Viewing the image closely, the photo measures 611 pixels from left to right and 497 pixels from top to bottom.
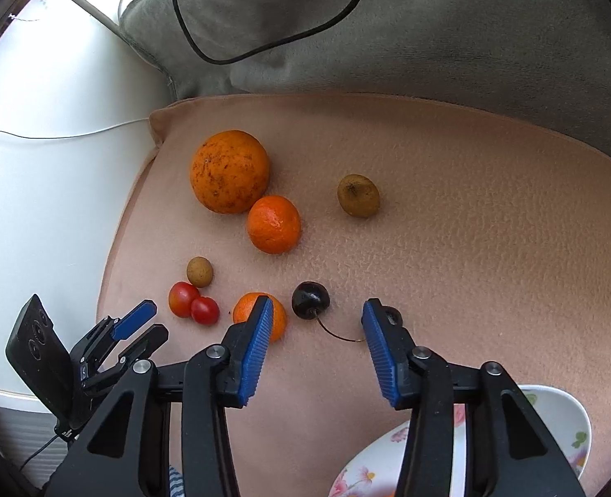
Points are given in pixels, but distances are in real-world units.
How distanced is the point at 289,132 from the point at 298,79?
52 millimetres

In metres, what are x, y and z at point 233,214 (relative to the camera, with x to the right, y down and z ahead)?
(-0.066, -0.030, 0.224)

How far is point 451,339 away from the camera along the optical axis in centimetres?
12.8

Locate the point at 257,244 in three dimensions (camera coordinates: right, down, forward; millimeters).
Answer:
(-33, -3, 173)

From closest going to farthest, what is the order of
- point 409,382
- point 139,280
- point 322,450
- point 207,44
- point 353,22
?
point 409,382 < point 353,22 < point 322,450 < point 207,44 < point 139,280

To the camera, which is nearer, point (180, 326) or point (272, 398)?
point (272, 398)

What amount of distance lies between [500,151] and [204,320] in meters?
0.27

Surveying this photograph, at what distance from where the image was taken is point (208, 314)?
0.643 ft

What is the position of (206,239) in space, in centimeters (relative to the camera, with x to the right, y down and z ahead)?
(-9.6, -0.8, 23.3)

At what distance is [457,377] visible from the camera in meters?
0.06

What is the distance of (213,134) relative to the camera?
270mm

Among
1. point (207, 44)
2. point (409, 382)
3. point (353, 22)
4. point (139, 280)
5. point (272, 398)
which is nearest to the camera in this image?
point (409, 382)

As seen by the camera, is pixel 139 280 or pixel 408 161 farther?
pixel 139 280

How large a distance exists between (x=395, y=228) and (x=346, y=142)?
8.2cm

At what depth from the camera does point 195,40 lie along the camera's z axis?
0.594 feet

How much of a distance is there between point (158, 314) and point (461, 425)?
289 mm

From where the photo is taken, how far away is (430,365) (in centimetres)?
6.6

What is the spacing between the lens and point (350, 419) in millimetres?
140

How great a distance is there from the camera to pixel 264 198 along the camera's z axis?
6.66 inches

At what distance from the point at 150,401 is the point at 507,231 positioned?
19.6 cm

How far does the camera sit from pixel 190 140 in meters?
0.29

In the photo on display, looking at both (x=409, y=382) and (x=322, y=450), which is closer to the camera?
(x=409, y=382)
